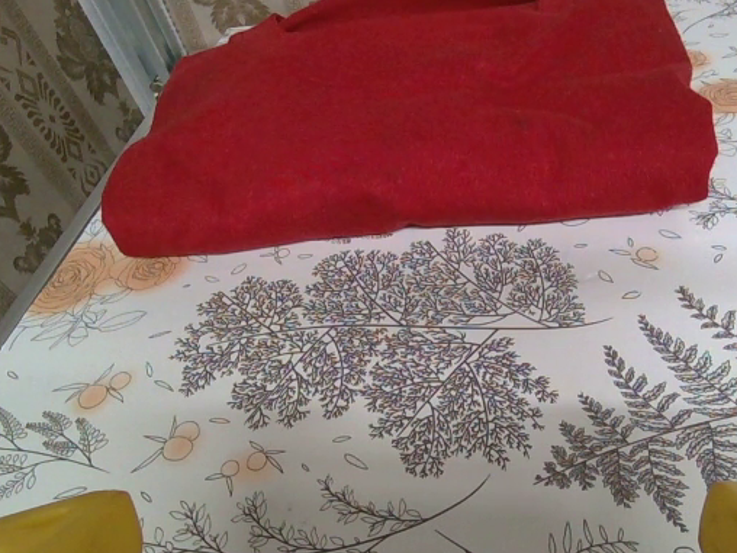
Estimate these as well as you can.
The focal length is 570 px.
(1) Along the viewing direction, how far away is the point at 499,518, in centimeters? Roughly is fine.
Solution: The camera is 15 centimeters from the point at 499,518.
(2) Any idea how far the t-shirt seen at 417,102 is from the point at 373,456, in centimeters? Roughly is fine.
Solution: About 15 centimeters apart.
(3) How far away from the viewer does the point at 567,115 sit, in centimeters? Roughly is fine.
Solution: Roughly 22 centimeters from the viewpoint.
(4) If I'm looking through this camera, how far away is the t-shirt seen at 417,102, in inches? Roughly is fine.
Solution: Around 10 inches.
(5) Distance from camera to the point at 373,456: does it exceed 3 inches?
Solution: Yes
